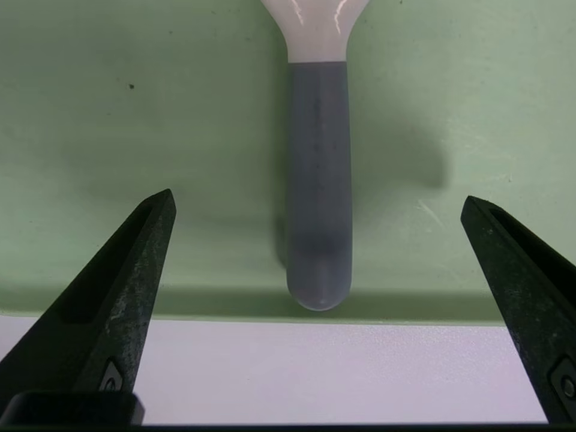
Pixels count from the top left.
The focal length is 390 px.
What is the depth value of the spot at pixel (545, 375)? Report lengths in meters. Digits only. 0.084
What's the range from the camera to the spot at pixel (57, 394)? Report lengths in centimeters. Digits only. 6.0
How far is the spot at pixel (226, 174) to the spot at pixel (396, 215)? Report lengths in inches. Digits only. 2.6
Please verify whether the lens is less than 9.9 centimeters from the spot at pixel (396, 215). No
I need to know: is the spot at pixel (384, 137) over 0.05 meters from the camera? Yes
